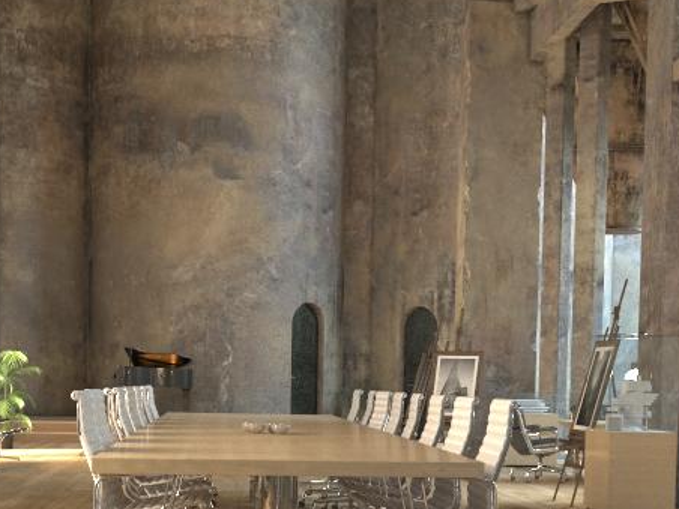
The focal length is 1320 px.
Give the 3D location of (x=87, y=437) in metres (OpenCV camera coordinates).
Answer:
(-1.08, 0.78, 5.69)

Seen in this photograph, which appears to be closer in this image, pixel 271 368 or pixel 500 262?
pixel 500 262

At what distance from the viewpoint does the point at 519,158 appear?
1906cm

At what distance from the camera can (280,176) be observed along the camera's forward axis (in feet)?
83.8

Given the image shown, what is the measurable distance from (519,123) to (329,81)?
809 centimetres

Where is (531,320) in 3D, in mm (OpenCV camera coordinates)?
(2738, 931, 18874)

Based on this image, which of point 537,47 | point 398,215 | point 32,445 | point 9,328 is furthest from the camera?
point 398,215

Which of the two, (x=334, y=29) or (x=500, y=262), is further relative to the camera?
(x=334, y=29)

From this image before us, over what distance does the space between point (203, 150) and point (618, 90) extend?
8167 mm

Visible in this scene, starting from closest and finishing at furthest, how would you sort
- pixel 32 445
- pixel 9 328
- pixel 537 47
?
pixel 537 47 → pixel 32 445 → pixel 9 328

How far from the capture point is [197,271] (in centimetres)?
2499

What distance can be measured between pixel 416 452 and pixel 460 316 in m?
11.4

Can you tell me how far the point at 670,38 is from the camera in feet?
40.0

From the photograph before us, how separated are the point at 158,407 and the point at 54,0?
7798 millimetres

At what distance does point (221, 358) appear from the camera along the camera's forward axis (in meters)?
24.8

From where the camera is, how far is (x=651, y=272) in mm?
12331

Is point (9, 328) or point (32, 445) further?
point (9, 328)

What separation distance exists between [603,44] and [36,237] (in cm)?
1181

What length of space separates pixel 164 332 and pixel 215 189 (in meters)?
2.80

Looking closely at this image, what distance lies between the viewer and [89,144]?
88.0 ft

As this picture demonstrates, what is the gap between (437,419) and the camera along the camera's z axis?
7.75 m

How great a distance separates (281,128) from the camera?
25.6 meters

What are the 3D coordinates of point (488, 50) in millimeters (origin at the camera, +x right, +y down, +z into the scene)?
(2119, -2835, 19176)
